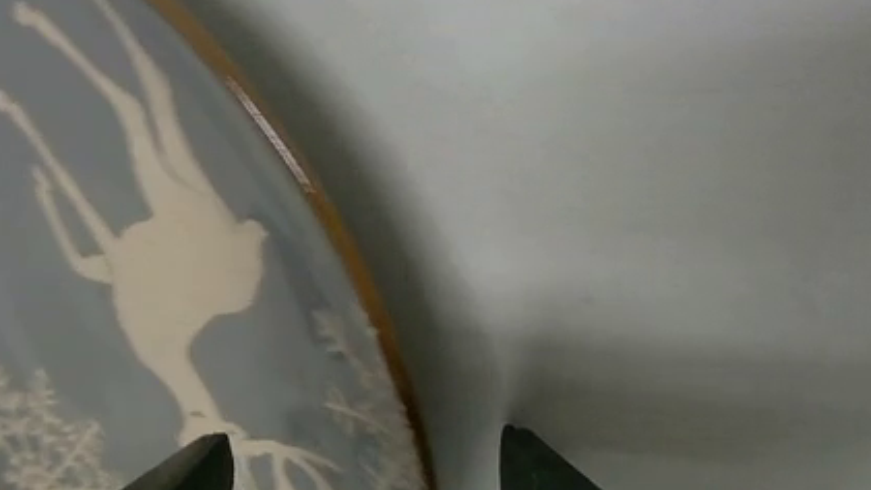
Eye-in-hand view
the dark plate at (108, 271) lateral side vs the fingertips:
left
the dark plate approach-axis distance ahead of gripper:
5.4 centimetres
